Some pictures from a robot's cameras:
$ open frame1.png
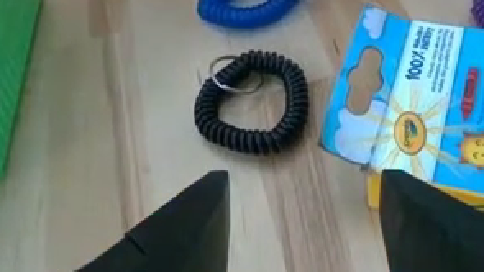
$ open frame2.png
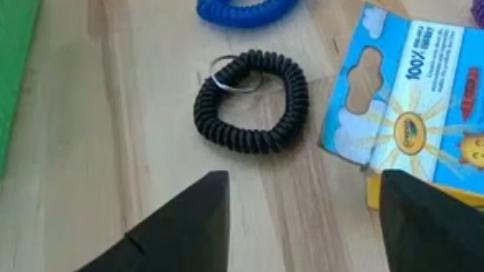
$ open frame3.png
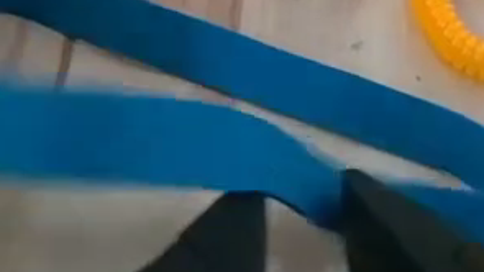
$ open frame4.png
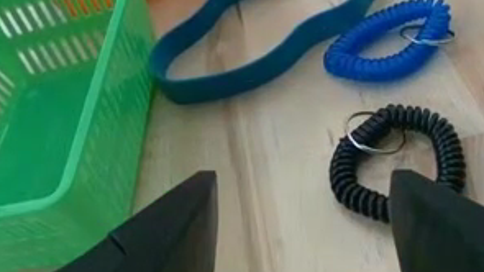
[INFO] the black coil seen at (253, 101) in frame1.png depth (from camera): 23 cm.
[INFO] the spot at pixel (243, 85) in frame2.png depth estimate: 23 cm.
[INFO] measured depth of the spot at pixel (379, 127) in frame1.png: 18 cm.
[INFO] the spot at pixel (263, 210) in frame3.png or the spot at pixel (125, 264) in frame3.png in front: The spot at pixel (263, 210) in frame3.png.
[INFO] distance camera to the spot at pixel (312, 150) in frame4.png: 22 cm.
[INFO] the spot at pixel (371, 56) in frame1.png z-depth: 20 cm.
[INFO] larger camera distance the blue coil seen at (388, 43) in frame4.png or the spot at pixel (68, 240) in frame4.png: The blue coil seen at (388, 43) in frame4.png.
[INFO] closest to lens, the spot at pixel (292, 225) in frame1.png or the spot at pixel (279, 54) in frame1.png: The spot at pixel (292, 225) in frame1.png.
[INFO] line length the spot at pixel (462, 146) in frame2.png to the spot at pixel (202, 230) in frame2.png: 12 cm.
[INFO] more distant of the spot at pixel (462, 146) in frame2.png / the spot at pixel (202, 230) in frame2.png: The spot at pixel (462, 146) in frame2.png.
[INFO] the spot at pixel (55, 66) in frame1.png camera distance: 26 cm.
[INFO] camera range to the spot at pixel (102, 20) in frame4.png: 28 cm.
